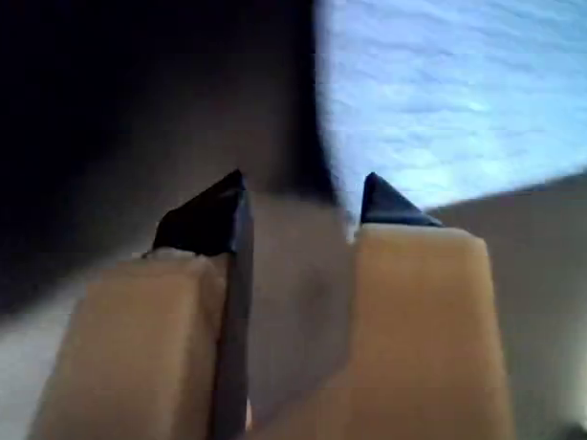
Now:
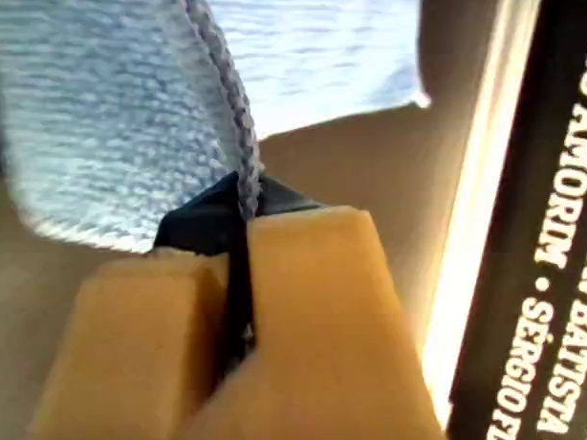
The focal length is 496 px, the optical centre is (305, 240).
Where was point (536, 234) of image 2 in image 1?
out of view
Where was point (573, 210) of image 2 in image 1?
out of view
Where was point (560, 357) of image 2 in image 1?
out of view
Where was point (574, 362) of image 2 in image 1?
out of view
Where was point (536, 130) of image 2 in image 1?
out of view
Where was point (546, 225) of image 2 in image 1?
out of view
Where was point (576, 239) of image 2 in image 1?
out of view
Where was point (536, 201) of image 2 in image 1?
out of view
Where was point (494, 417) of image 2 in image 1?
out of view
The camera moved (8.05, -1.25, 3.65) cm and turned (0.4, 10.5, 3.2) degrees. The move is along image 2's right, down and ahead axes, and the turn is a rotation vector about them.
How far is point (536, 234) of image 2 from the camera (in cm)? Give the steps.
Match in image 1: out of view, so can't triangulate
Depth by eye ≈ 47.4 cm
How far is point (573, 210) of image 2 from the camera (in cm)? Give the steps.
Match in image 1: out of view, so can't triangulate
Depth by eye ≈ 44.9 cm
